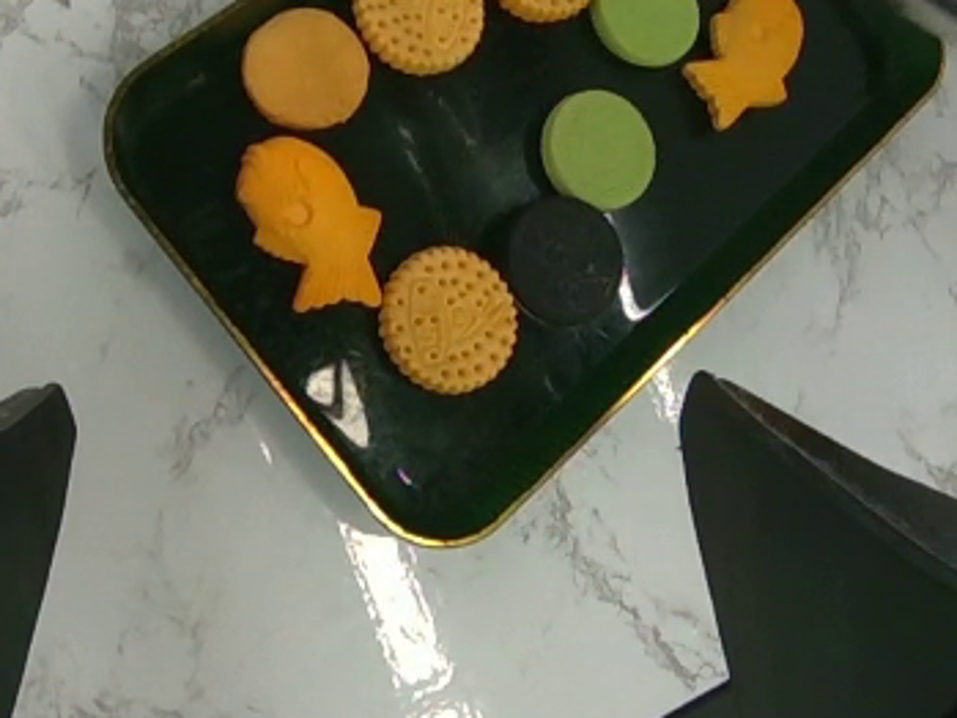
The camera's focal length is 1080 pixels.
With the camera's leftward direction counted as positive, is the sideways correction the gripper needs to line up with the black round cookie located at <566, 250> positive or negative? negative
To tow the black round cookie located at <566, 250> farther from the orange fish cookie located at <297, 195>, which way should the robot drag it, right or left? right
